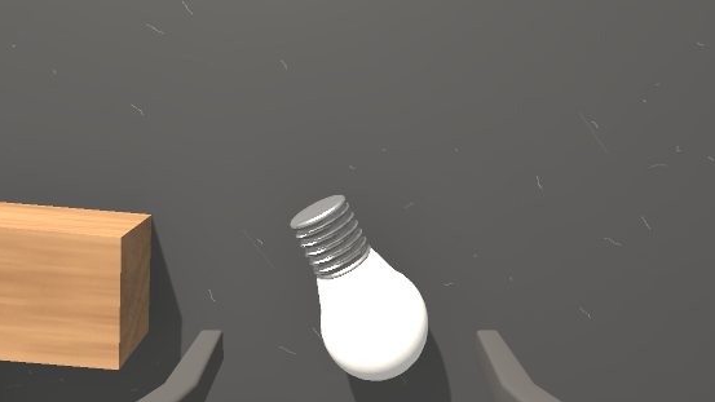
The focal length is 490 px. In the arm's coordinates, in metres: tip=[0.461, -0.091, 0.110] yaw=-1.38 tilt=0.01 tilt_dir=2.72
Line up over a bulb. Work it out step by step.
Bulb: at (360, 295)
Spot straight below the gripper: (349, 283)
Offset right in the image: about 0.004 m
Offset up in the image: about -0.004 m
Image right, in the arm's axes = (cos(yaw), sin(yaw)) = (cos(-1.38), sin(-1.38)) = (0.190, -0.982)
Image up, in the arm's axes = (-sin(yaw), cos(yaw)) = (0.982, 0.190)
Move = offset right * image right + offset up * image up = 0.004 * (0.190, -0.982) + (-0.004) * (0.982, 0.190) = (-0.003, -0.005) m
Goal = tip + move = (0.461, -0.091) + (-0.003, -0.005) = (0.458, -0.096) m
Distance to move = sqrt((-0.003)^2 + (-0.005)^2) = 0.006 m
Lined up already (within 0.02 m)? 0.006 < 0.02, so yes
